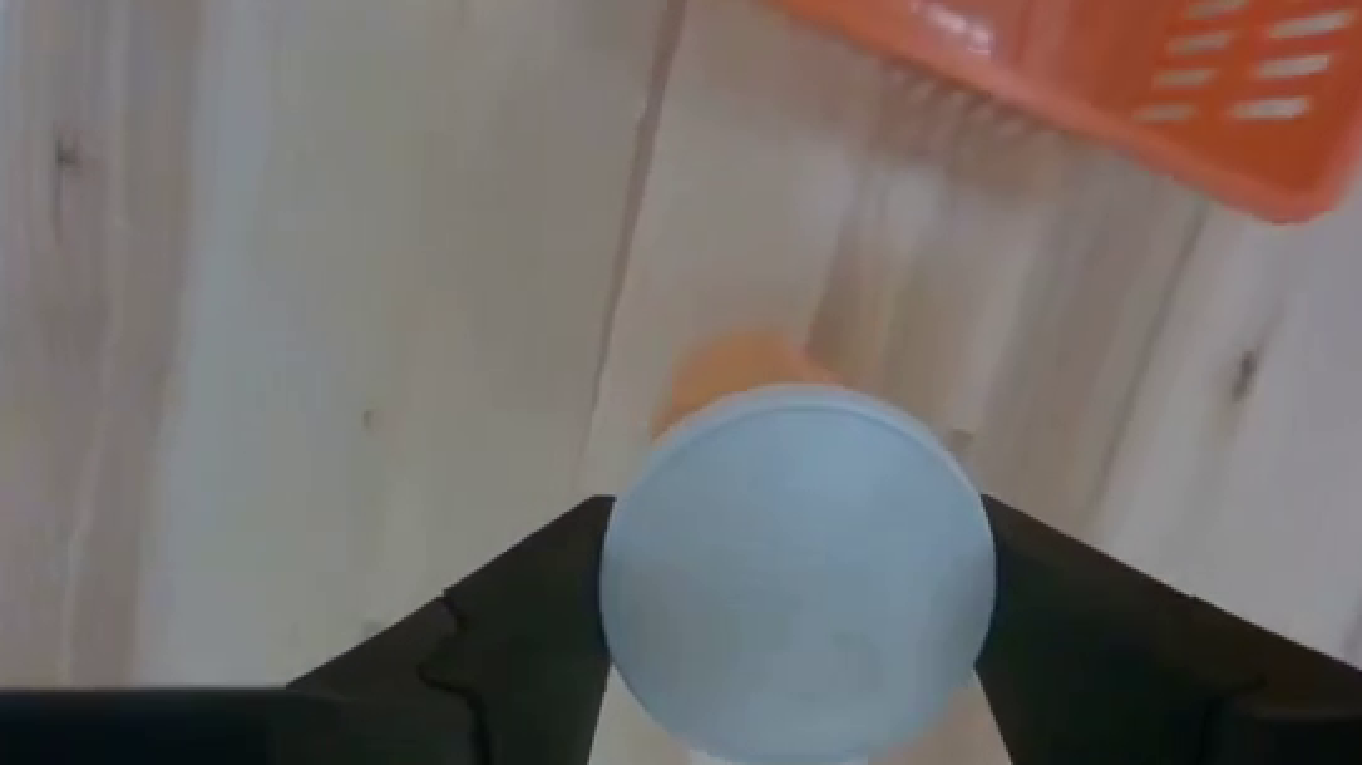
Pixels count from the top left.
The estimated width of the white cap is 4 cm.
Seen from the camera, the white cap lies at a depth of 9 cm.
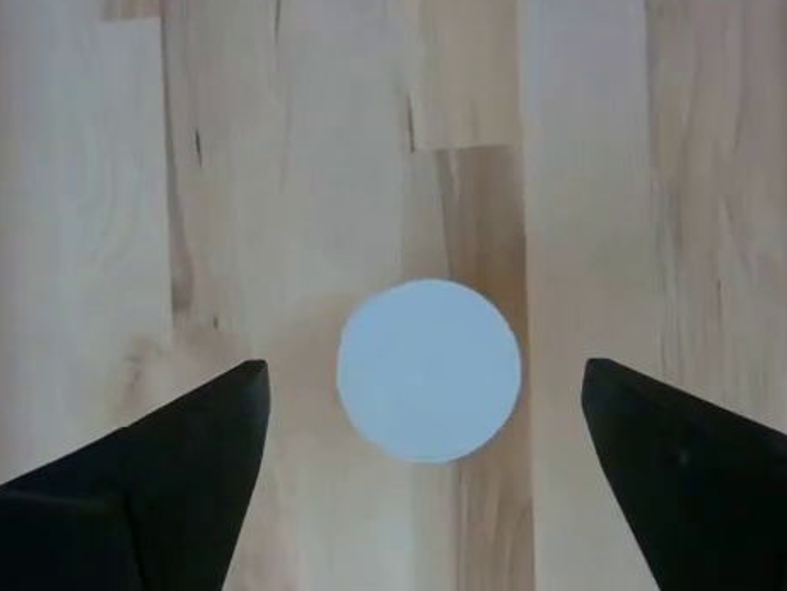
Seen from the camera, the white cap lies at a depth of 13 cm.
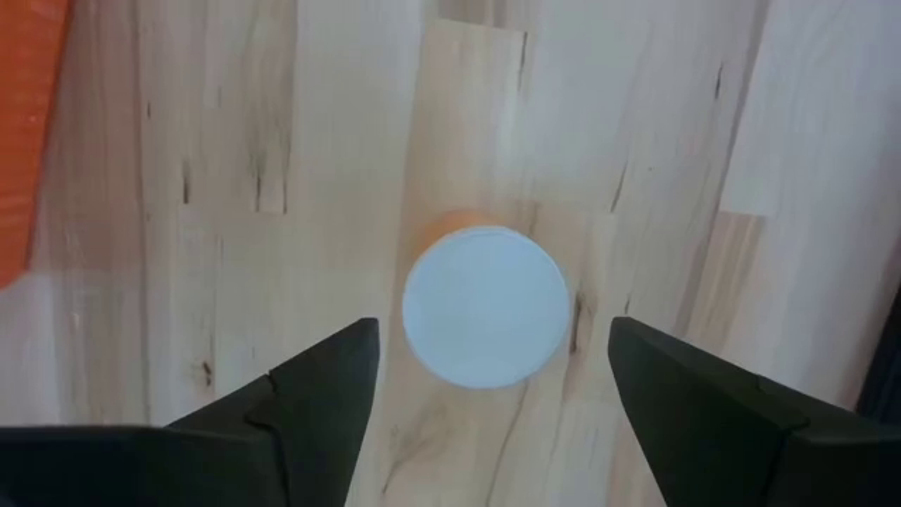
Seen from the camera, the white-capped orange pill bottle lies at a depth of 12 cm.
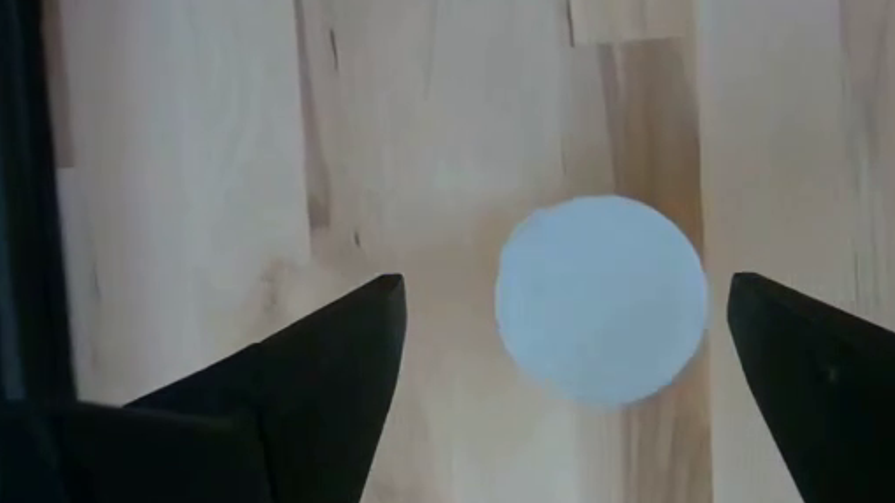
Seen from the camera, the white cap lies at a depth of 12 cm.
